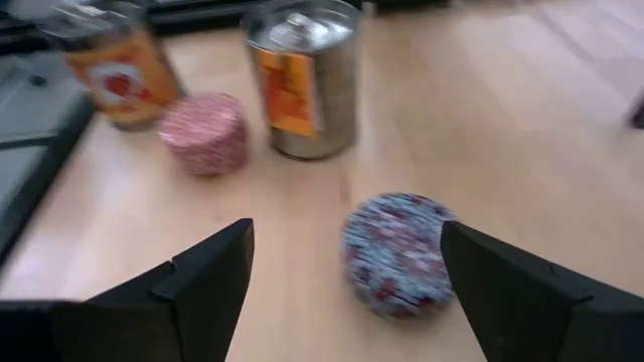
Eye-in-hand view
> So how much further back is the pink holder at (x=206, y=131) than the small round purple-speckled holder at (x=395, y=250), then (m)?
0.073 meters
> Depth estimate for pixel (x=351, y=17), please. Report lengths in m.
0.208 meters
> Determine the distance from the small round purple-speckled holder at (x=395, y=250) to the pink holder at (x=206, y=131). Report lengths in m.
0.152 meters
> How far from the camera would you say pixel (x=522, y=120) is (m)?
0.260 meters
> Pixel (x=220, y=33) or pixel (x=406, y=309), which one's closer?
pixel (x=406, y=309)
